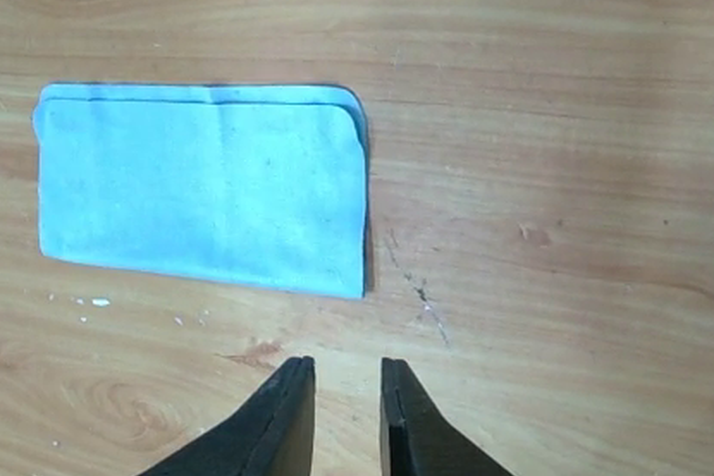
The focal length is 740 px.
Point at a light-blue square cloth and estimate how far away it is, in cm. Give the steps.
Pixel: (202, 179)
Edges: (199, 278), (201, 87)
Size in the image = sqrt((201 - 199)^2 + (278 - 87)^2) = 191 px
True size ≈ 6.8 cm
Depth = focal length * true size / size in the image = 740 * 6.8 / 191 = 26.3 cm
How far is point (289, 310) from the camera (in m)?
0.26
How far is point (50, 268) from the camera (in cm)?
30.5
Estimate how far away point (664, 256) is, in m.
0.21
